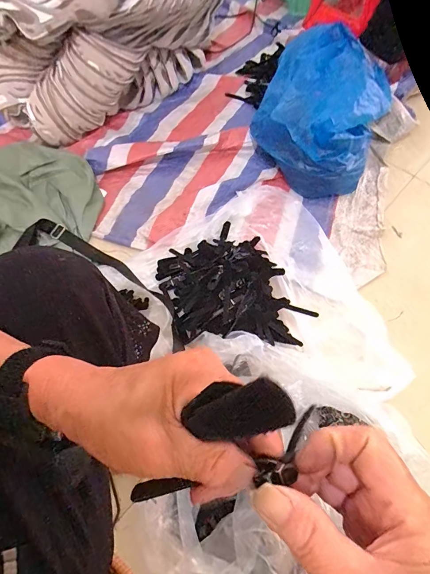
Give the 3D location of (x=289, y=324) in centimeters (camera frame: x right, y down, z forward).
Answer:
(15.8, 8.0, 71.2)

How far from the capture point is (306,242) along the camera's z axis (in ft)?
2.620

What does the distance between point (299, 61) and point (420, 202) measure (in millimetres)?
470

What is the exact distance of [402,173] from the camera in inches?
35.56

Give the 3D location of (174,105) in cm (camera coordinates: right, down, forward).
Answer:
(-13.6, -60.3, 111.0)

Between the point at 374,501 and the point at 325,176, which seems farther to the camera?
the point at 325,176

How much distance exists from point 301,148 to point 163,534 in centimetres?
80.2

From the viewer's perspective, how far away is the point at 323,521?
0.478ft

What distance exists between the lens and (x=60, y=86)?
92.5 cm

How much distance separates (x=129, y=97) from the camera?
3.427ft

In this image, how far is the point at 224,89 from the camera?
43.44 inches

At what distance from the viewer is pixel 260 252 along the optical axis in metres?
0.776

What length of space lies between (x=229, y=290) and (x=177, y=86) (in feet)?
2.743

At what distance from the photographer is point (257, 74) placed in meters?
1.112

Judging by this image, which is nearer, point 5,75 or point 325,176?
point 325,176

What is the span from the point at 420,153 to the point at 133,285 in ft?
2.785

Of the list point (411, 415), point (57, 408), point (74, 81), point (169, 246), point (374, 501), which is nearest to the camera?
point (374, 501)

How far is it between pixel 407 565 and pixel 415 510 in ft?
0.067

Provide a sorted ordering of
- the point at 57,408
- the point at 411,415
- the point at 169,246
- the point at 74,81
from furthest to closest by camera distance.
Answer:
the point at 74,81 → the point at 169,246 → the point at 411,415 → the point at 57,408

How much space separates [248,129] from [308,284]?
0.495 metres

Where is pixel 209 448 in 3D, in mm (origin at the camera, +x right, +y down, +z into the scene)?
(-2, 77, 159)

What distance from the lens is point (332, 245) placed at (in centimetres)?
80.5

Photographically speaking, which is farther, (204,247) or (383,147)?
(383,147)
